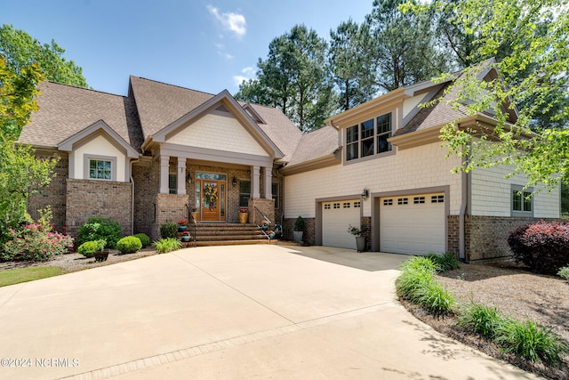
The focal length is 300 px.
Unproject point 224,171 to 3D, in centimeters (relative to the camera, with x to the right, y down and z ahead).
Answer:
(-324, -101, 1630)

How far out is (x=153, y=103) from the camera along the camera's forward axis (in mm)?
16516

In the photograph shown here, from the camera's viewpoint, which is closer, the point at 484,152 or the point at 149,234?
the point at 484,152

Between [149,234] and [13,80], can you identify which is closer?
[13,80]

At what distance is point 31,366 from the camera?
121 inches

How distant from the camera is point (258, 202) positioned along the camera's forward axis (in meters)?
15.5

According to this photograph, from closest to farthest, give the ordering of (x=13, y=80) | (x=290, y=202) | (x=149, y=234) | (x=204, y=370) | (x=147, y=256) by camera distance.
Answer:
(x=204, y=370) < (x=13, y=80) < (x=147, y=256) < (x=149, y=234) < (x=290, y=202)

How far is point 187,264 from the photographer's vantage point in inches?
343

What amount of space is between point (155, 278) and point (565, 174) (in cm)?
799

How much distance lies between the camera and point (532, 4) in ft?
17.5

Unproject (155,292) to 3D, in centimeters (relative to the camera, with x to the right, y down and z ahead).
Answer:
(-250, 198, 584)

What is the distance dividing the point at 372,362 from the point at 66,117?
16126 millimetres

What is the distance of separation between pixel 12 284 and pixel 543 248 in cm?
1300

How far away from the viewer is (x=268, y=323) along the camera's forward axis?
421cm

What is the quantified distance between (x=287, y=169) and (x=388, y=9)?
681 inches

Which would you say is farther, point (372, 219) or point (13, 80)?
point (372, 219)

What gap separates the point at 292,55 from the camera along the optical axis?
97.6 ft

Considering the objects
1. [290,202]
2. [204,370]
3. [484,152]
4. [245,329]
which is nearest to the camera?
[204,370]

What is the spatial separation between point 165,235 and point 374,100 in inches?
397

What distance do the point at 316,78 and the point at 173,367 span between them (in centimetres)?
3015

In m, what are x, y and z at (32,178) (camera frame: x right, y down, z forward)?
(-8.84, -0.41, 10.59)

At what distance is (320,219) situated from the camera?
1509cm

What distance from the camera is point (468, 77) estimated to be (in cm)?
685
